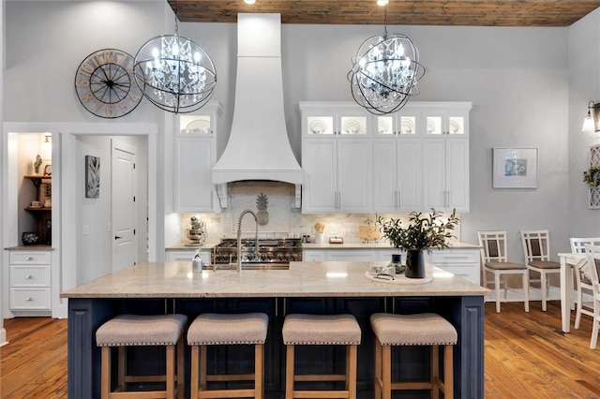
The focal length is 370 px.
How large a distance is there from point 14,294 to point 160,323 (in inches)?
141

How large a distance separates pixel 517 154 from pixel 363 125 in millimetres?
2421

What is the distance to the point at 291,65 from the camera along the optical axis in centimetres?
552

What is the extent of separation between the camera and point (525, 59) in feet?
18.4

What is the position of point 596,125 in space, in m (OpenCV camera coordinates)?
(3.97, -0.99, 5.00)

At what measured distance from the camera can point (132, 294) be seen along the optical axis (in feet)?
7.53

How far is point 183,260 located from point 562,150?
571 cm

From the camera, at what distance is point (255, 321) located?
2359 mm

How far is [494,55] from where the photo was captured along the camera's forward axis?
18.4 ft

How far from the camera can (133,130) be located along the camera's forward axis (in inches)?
190

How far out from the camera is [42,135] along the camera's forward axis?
5203mm

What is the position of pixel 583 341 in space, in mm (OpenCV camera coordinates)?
(2987, 1496, 3936)

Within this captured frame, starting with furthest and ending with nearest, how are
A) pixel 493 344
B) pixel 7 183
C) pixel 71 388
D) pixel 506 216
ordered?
pixel 506 216 > pixel 7 183 > pixel 493 344 > pixel 71 388

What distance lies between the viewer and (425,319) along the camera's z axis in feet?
7.95

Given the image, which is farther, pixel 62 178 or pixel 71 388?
pixel 62 178

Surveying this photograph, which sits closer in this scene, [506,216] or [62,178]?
[62,178]

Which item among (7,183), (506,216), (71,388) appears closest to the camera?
(71,388)

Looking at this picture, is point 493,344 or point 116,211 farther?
point 116,211

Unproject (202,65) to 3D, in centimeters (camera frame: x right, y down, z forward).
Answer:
(-80, -109, 304)

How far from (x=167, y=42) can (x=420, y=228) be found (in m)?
2.32

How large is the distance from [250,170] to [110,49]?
7.92 ft

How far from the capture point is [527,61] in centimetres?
561

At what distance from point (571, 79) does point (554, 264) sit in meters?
2.77
